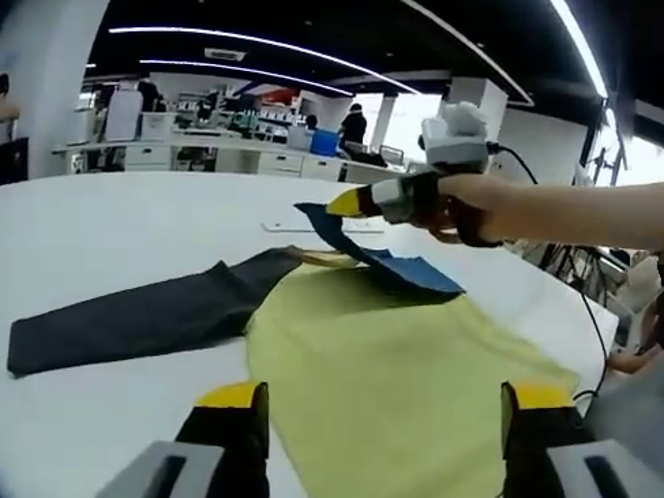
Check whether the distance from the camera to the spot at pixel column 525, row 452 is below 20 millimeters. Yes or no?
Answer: No
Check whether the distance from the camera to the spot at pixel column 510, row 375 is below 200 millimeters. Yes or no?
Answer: No
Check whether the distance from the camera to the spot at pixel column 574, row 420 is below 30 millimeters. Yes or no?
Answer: No
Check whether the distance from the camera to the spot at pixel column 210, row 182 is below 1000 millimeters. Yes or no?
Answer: Yes
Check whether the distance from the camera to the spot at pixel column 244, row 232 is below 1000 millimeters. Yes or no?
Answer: Yes
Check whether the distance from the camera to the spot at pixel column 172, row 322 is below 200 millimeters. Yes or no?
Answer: No
